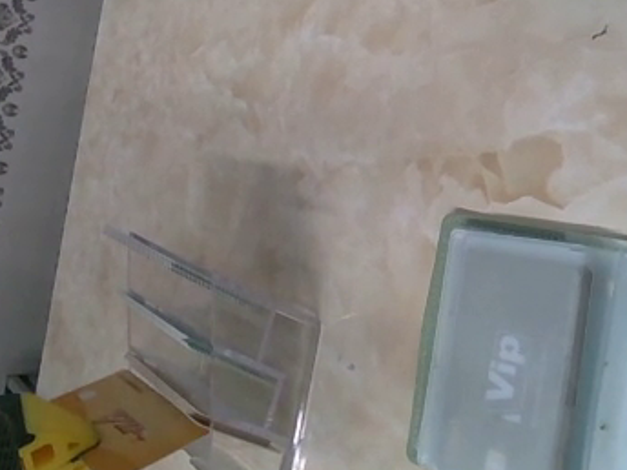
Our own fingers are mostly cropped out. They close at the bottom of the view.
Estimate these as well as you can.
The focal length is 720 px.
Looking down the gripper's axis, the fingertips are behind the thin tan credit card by 0.195m.
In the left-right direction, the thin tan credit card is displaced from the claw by 0.109m to the left.
